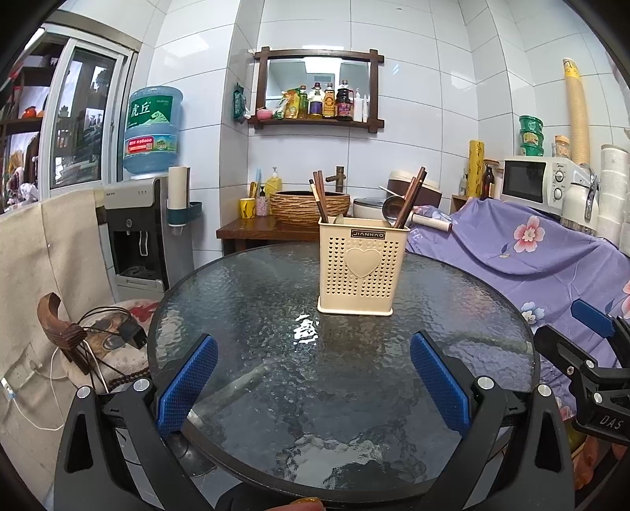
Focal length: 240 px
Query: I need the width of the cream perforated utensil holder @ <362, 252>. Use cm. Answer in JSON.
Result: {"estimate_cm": 13.0}
